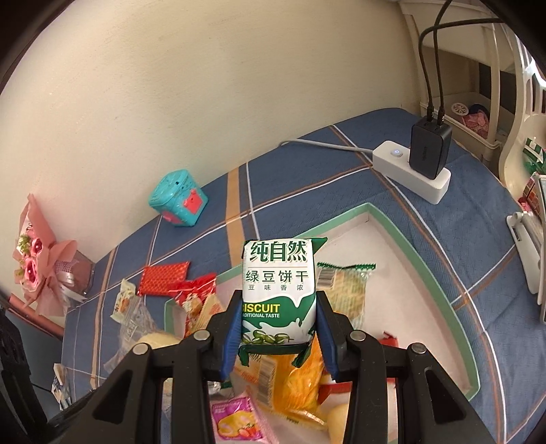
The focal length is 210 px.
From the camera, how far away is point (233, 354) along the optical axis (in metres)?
0.079

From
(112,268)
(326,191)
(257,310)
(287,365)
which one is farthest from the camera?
(112,268)

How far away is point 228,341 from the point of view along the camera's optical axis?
7.7 centimetres

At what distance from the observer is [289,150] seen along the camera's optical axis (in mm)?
380

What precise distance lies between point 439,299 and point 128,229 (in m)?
0.638

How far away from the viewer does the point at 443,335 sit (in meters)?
0.134

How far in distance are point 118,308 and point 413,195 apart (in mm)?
526

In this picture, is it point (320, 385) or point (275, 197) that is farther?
point (275, 197)

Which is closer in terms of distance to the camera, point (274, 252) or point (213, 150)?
point (274, 252)

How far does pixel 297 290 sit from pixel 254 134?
0.364 m

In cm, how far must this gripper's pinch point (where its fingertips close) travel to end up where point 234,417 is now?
12.9

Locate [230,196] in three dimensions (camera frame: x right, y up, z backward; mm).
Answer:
(-83, 78, -364)

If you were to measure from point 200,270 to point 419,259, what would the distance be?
0.280 m

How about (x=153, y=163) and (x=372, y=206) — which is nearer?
(x=372, y=206)

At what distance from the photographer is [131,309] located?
5.62 inches

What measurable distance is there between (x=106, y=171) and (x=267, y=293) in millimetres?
478

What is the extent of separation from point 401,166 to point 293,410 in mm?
290

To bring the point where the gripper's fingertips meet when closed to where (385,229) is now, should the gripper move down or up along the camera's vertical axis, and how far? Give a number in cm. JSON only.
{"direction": "up", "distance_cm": 4.9}

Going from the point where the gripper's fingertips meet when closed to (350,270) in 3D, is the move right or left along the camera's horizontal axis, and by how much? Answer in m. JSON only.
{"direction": "right", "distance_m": 0.070}

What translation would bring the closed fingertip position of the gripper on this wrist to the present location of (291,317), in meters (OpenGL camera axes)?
(0.006, -0.002, 0.029)

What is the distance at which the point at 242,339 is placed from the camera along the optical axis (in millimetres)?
101

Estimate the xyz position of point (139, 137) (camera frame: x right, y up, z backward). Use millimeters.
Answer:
(-273, 205, -316)

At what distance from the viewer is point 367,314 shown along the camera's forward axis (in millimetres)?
181

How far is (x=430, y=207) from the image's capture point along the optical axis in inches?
8.26

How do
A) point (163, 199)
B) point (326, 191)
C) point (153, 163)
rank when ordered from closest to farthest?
1. point (326, 191)
2. point (163, 199)
3. point (153, 163)

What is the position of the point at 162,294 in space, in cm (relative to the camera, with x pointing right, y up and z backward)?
(-18.1, -8.6, -29.0)

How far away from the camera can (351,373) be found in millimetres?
63
